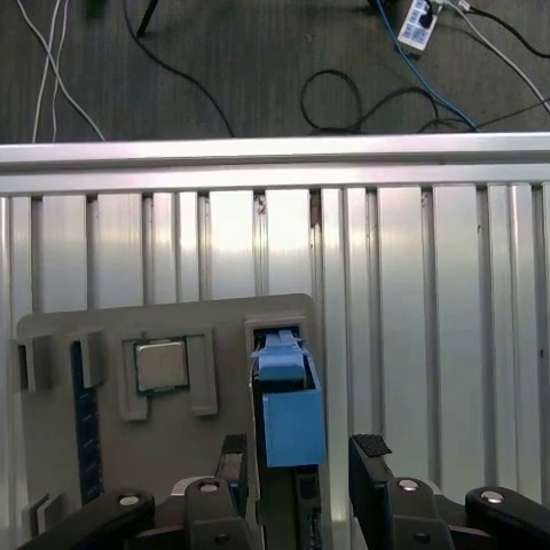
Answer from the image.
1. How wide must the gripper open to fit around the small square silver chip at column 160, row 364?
A gripper closing on the small square silver chip at column 160, row 364 needs an opening of about 0.032 m.
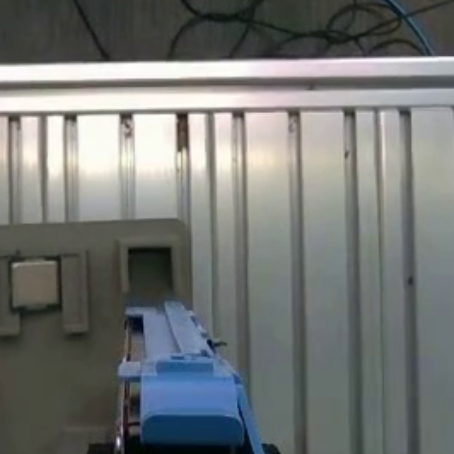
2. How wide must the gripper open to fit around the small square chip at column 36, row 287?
A gripper closing on the small square chip at column 36, row 287 needs an opening of about 0.032 m.
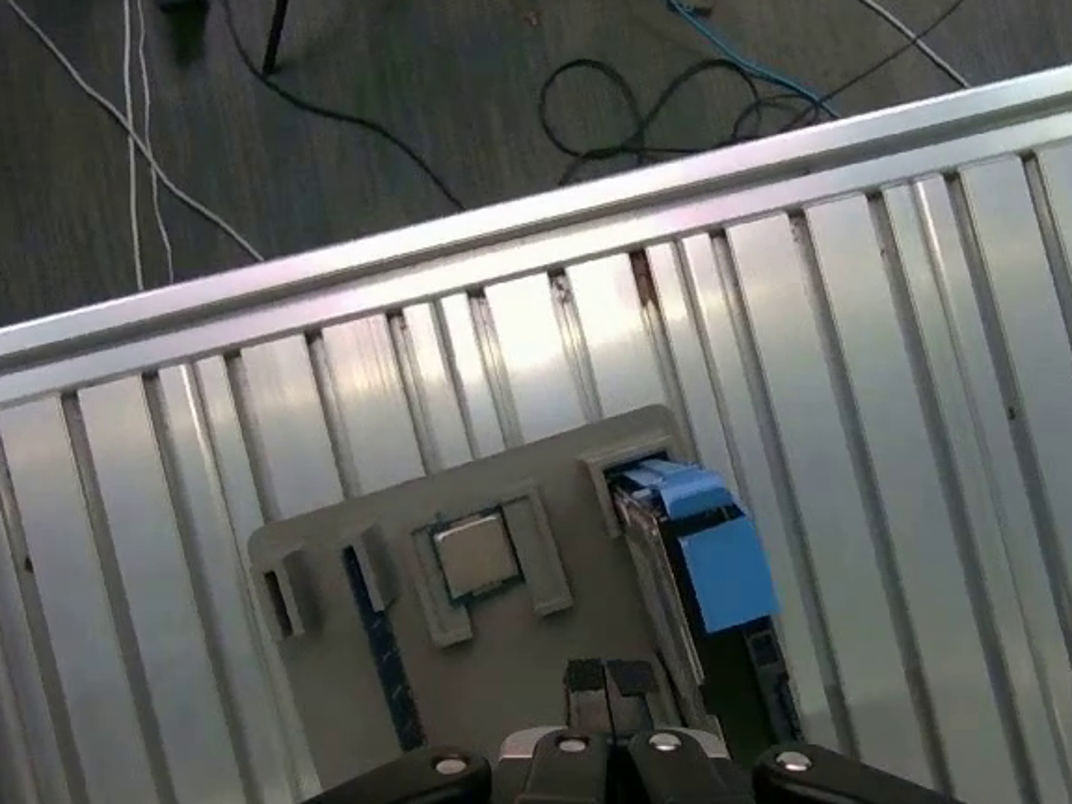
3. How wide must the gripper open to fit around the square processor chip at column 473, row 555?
A gripper closing on the square processor chip at column 473, row 555 needs an opening of about 0.032 m.
